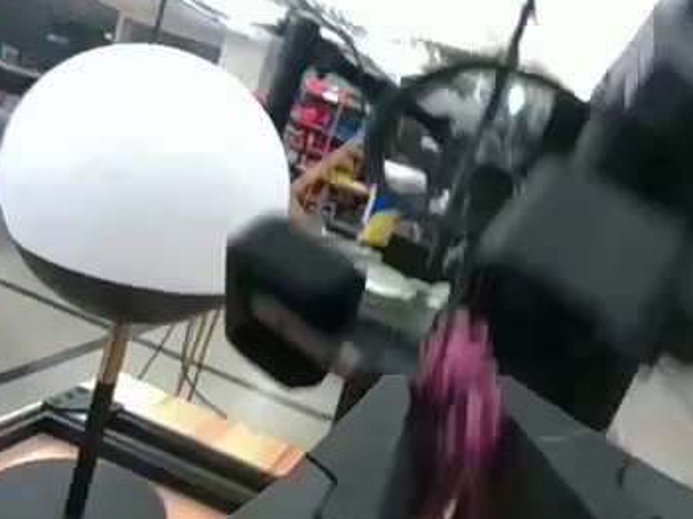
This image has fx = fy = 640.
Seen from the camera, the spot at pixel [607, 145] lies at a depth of 188 millimetres.
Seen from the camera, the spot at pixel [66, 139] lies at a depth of 479 millimetres.
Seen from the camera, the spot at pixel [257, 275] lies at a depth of 194 millimetres.
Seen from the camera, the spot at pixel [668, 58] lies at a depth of 173 millimetres.
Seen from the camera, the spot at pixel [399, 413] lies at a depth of 87 millimetres.
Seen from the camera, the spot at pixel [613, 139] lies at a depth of 186 millimetres.
